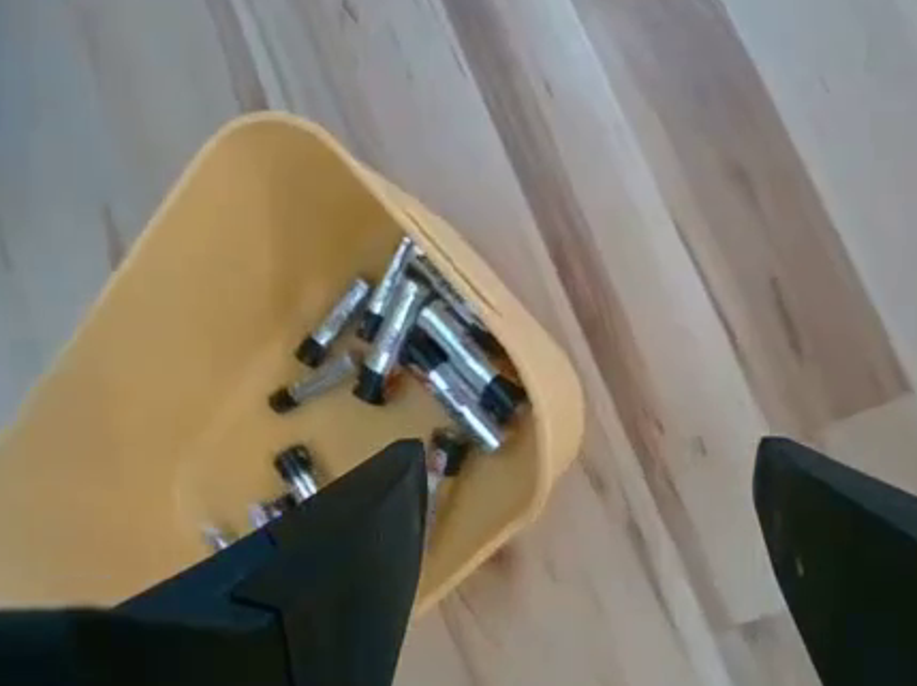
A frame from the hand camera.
Q: If only the left half of the picture were kept, would the small coppery battery @ (319, 338) be cropped out?
A: no
Q: To slide the small coppery battery @ (319, 338) toward the centre of the photo, which side of it should I push, right or left?
A: left
